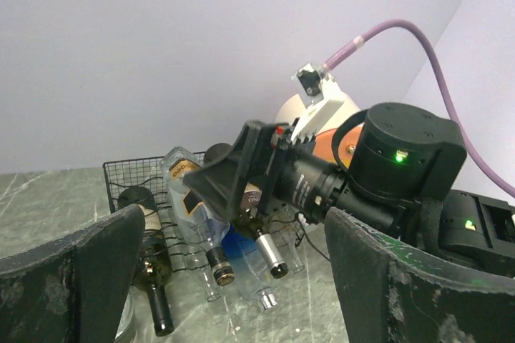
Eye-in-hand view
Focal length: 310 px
1. How far ahead of the fingertips is the labelled dark bottle at (x=250, y=228), measured along the gripper's pointing direction?
(a) 18.1 cm (b) 9.0 cm
(a) 18.1 cm
2. How far forward, along the gripper's axis, is the silver cap at (x=269, y=299) from the tips of the jaws?
(a) 14.6 cm (b) 5.3 cm (c) 24.3 cm (d) 8.8 cm
(d) 8.8 cm
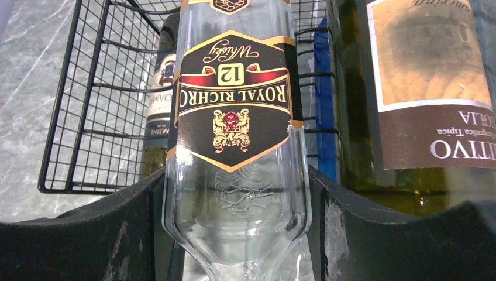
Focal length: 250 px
3. How far ahead of the fingertips is the labelled dark bottle at (x=154, y=154), measured along the gripper's pointing direction?
(a) 3.4 cm (b) 5.9 cm
(b) 5.9 cm
4. How far forward, along the gripper's axis, is the rack at (x=92, y=156) from the tips of the jaws?
(a) 2.6 cm (b) 5.5 cm (c) 11.6 cm
(c) 11.6 cm
